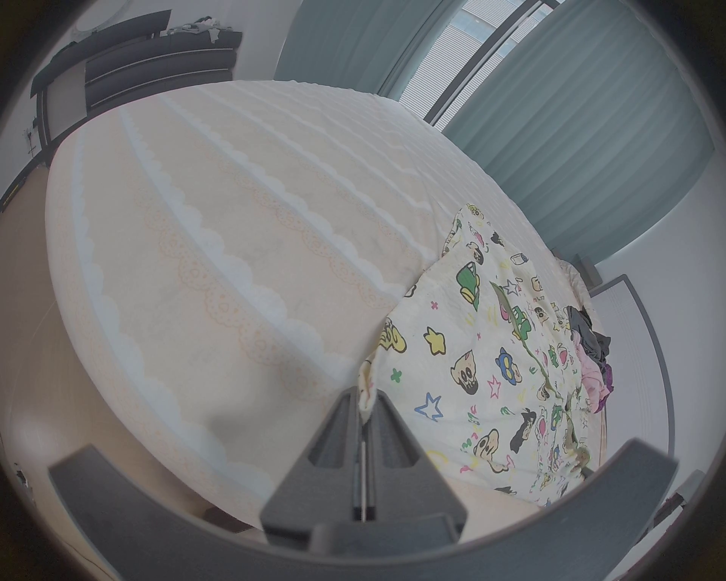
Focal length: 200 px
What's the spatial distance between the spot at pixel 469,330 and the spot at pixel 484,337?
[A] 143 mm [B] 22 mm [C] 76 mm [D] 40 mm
D
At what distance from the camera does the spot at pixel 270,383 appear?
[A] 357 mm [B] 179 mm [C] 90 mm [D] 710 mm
C
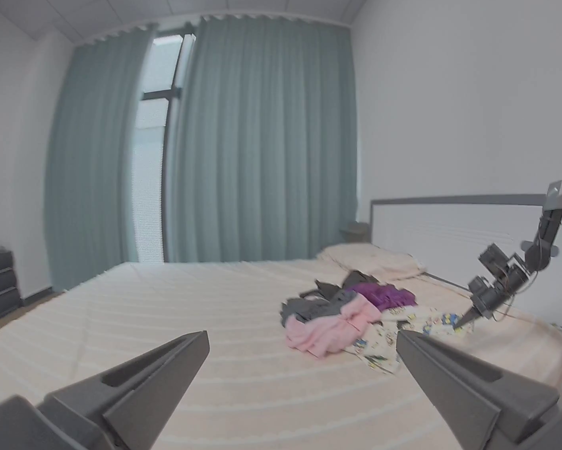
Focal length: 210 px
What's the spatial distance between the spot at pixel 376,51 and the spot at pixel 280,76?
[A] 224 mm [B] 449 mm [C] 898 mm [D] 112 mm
C
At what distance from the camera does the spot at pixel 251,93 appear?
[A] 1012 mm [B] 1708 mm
B
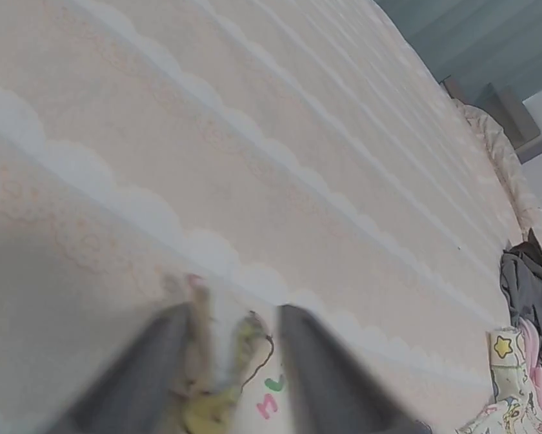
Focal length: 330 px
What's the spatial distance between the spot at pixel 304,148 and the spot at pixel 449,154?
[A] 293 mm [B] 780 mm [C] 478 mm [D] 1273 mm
C
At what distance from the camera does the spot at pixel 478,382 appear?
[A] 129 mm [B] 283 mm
B
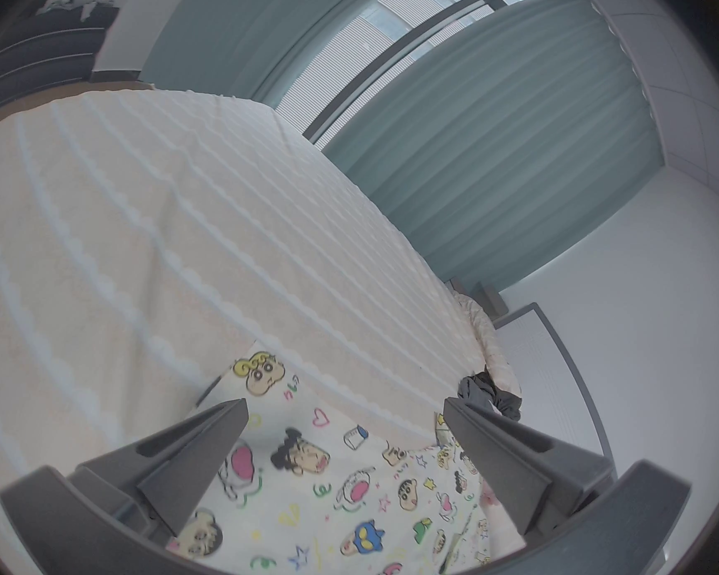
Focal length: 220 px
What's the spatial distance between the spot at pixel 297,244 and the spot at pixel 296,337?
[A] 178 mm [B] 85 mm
A
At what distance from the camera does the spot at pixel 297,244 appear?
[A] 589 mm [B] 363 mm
B
